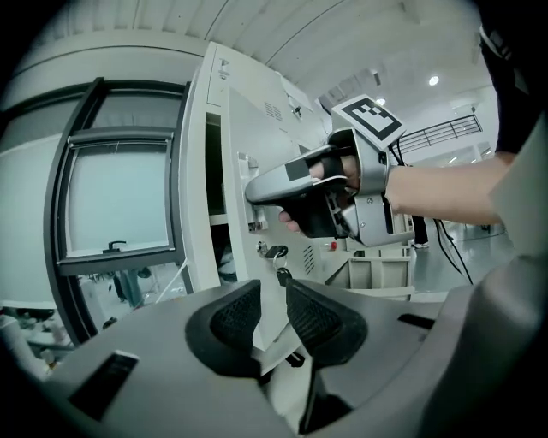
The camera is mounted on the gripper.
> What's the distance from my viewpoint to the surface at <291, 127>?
Close to 399 mm.
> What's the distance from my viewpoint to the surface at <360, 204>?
Close to 102 mm.
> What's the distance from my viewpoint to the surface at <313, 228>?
Close to 159 mm.
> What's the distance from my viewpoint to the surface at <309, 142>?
Close to 459 mm.
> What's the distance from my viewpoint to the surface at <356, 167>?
Close to 102 mm.
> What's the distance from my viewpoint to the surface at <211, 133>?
Close to 261 mm.
